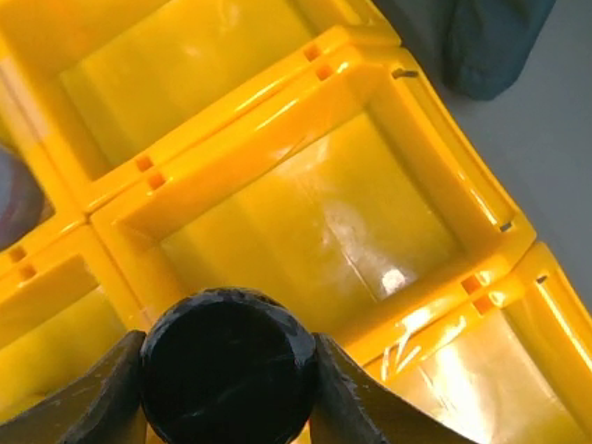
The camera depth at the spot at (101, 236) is 23.5 cm.
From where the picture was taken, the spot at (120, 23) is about 32.2 cm away.
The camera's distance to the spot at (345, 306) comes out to 30.6 cm.
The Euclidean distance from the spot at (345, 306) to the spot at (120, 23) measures 21.0 cm.
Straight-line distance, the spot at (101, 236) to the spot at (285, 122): 9.8 cm.
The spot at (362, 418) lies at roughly 8.7 cm from the camera.
